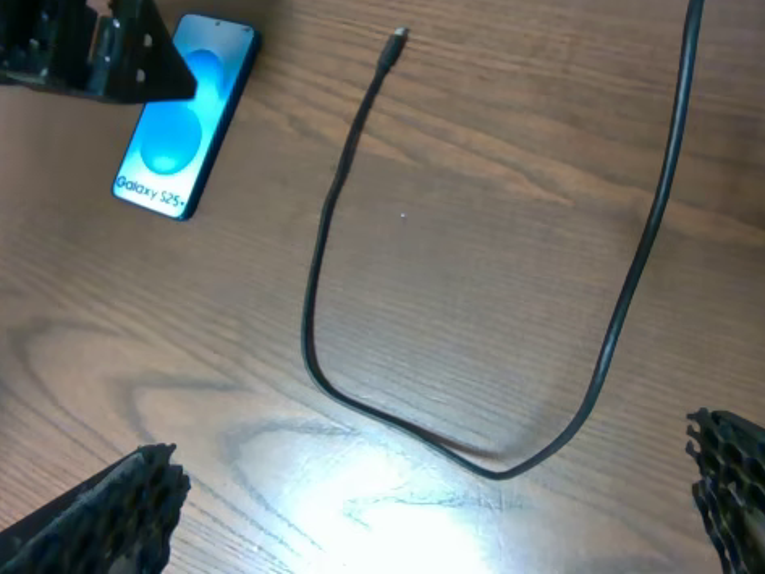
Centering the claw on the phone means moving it 17.4 centimetres left and 1.4 centimetres up.
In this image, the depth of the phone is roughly 38.5 centimetres.
